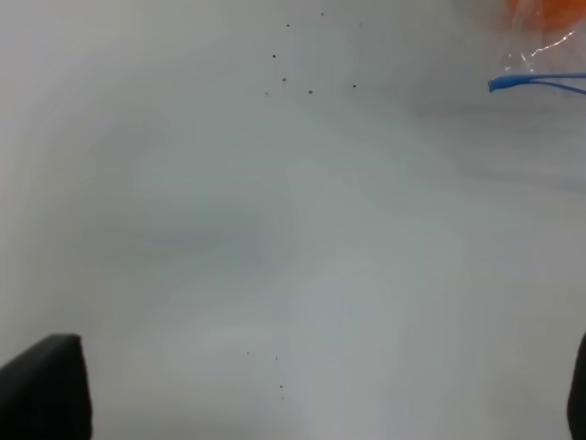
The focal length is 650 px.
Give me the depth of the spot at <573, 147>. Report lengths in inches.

17.2 inches

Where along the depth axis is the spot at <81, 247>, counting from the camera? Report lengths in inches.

16.1 inches

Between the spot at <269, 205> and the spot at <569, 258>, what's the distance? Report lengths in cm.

18.6 centimetres

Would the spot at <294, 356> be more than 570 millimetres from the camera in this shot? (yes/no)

no

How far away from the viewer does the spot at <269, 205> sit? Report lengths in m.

0.422 metres

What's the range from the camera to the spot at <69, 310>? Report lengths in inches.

15.1 inches

